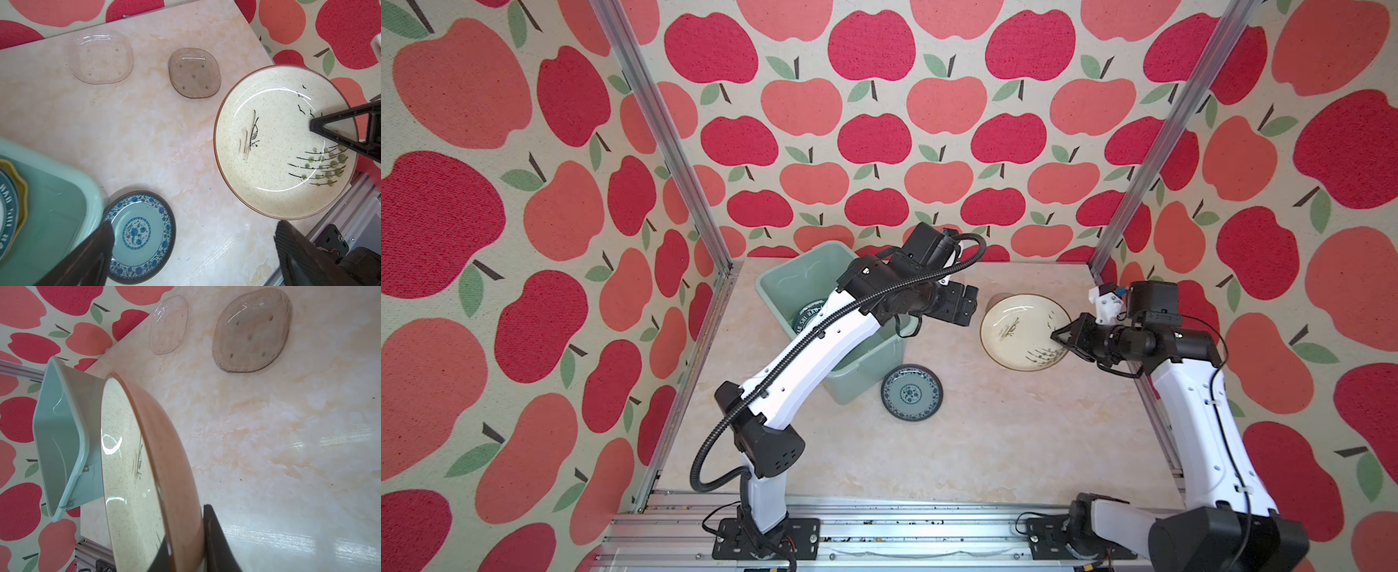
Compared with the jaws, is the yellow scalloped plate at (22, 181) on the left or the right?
Left
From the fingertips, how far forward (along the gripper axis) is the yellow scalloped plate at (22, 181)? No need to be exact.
7 inches
